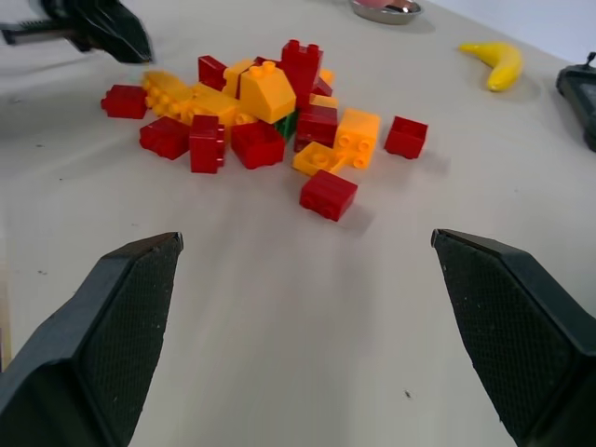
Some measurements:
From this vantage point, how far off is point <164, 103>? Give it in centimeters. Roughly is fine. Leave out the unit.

29

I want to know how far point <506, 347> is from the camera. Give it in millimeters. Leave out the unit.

71

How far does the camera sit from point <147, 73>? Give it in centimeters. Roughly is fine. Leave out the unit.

31

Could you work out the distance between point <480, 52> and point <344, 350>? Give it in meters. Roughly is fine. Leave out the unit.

0.53

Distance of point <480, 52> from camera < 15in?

No

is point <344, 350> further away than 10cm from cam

Yes

